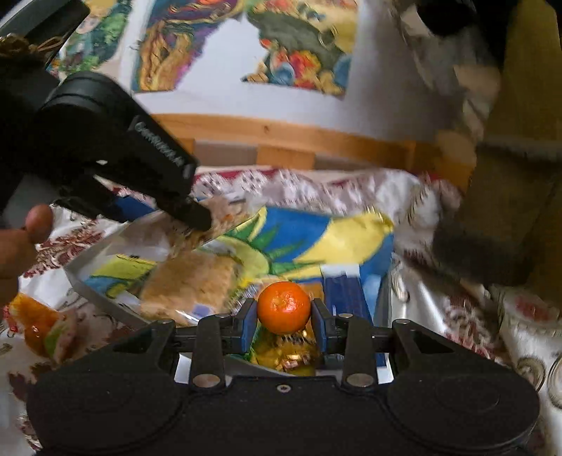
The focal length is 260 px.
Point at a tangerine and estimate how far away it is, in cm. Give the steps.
Position in the image: (283, 304)
Edges: (283, 281), (283, 334)
Span in the image = 334 - 281 = 53 px
Actual span ≈ 2.9 cm
Depth = focal length × actual span / span in the image = 260 × 2.9 / 53 = 14.2 cm
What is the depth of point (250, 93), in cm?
52.7
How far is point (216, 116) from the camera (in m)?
0.493
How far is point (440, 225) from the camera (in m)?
0.217
